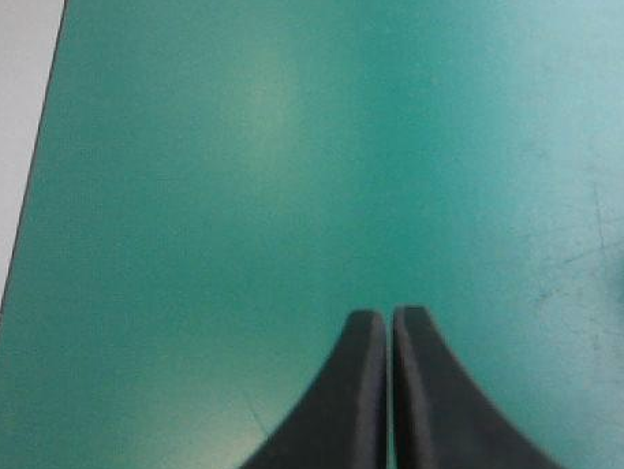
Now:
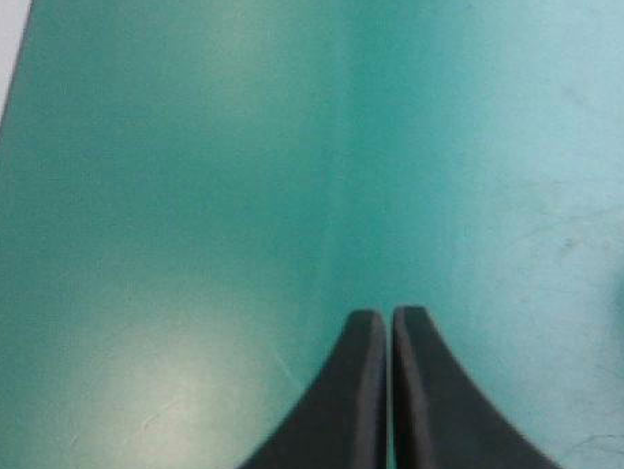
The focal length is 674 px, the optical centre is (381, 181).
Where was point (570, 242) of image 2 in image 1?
[546, 292]
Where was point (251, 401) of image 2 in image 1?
out of view
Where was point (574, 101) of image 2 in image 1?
[536, 154]
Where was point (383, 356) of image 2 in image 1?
on the gripper
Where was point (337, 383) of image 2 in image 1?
on the gripper
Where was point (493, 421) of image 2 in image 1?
on the gripper
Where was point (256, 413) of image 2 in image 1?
out of view
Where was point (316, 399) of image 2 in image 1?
on the gripper
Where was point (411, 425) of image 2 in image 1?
on the gripper
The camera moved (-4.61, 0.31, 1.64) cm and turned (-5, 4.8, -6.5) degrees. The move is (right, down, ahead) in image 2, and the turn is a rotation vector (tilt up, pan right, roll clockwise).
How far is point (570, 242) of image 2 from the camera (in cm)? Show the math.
Same point in image 1: (546, 292)
Lens distortion: small
Corrected for the turn = (546, 292) rotated by (5, -4.8, 6.5) degrees = (476, 245)
Shift in x = 476 - 570 = -94 px
Pixels from centre = 476 - 381 = 95 px
Depth = (focal length * move right - pixels from centre * move ahead) / shift = (674 * (-4.61) - 95 * 1.64) / (-94) = (-3107.14 - 155.8) / (-94) = -3262.94 / (-94) = 34.7 cm
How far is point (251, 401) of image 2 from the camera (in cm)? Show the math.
Same point in image 1: out of view, so can't triangulate
Depth: about 34.4 cm
